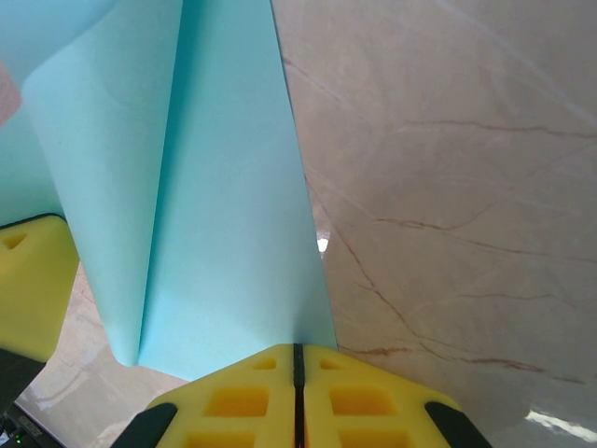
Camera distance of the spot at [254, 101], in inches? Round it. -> 3
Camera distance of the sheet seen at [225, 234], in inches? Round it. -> 3
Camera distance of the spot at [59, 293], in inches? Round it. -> 4
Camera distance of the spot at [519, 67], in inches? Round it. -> 2
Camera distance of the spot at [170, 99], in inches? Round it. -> 3
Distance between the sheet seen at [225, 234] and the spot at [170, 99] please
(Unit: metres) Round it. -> 0.03
